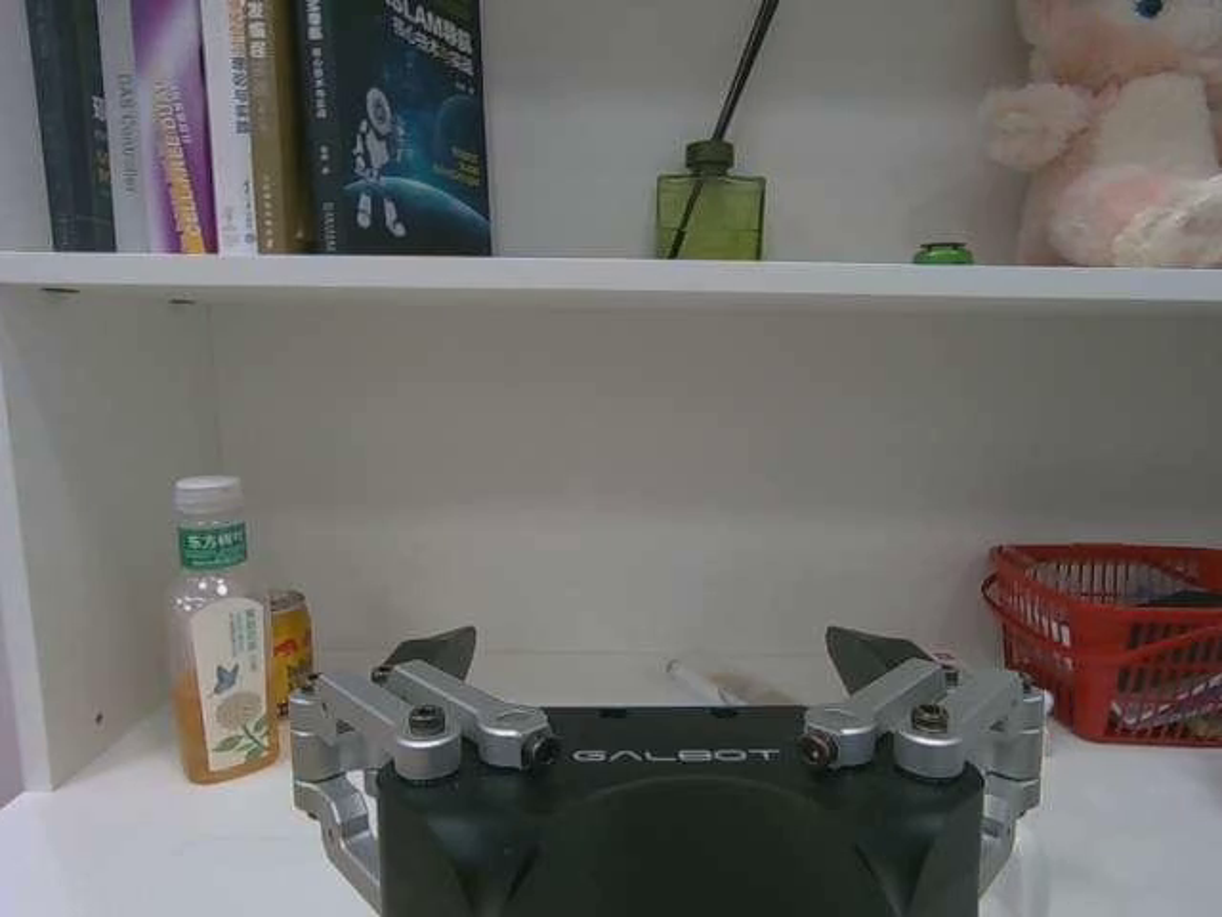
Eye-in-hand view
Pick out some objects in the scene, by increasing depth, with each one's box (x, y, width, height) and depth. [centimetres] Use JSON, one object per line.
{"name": "book", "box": [246, 0, 67, 254], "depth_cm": 45.1}
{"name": "book", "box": [27, 0, 88, 252], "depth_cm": 45.6}
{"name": "book", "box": [132, 0, 84, 254], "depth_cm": 46.1}
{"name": "book", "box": [200, 0, 58, 256], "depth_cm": 46.5}
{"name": "white plastic object", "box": [174, 476, 70, 42], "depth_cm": 46.9}
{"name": "book", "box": [97, 0, 52, 252], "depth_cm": 47.3}
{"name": "book", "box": [298, 0, 193, 254], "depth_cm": 51.1}
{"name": "red plastic basket", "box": [983, 544, 239, 203], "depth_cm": 52.7}
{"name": "pink plush toy", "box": [983, 0, 239, 267], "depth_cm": 52.9}
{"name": "yellow can", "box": [269, 590, 44, 126], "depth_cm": 56.3}
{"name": "small green cap", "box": [685, 139, 50, 31], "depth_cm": 59.2}
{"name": "green glass diffuser bottle", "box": [657, 139, 109, 121], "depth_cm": 59.9}

